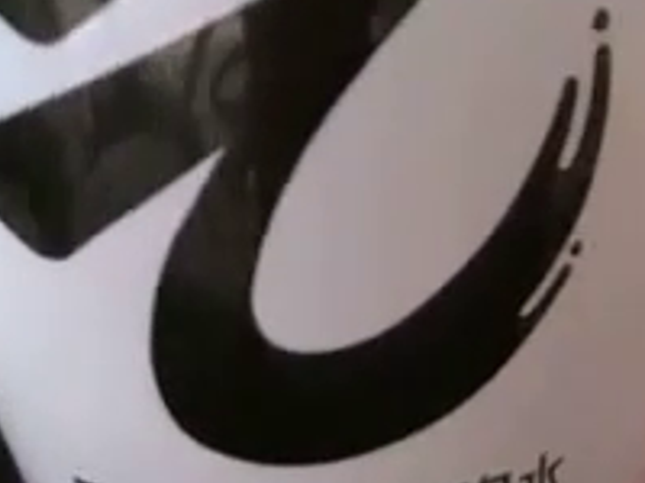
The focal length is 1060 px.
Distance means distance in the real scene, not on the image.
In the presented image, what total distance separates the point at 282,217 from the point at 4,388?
2.7 centimetres

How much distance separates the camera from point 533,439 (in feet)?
0.222

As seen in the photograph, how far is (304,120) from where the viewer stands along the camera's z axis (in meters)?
0.056

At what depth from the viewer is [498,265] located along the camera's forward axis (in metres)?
0.061

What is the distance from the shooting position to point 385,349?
6.2cm

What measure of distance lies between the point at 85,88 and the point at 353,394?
2.3 cm

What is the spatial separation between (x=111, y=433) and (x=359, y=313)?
19mm

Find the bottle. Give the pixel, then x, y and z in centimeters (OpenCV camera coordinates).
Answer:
(346, 204), at (0.2, -0.2, 5.8)

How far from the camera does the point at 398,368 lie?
63 mm

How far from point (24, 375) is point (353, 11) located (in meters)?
0.033

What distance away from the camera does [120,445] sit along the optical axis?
6.9 cm

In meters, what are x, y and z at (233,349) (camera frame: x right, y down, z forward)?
(-0.005, 0.006, 0.063)

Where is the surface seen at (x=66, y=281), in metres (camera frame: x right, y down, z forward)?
(-0.015, 0.002, 0.063)

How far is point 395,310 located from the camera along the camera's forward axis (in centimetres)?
6.1

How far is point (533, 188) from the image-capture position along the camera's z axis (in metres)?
0.060
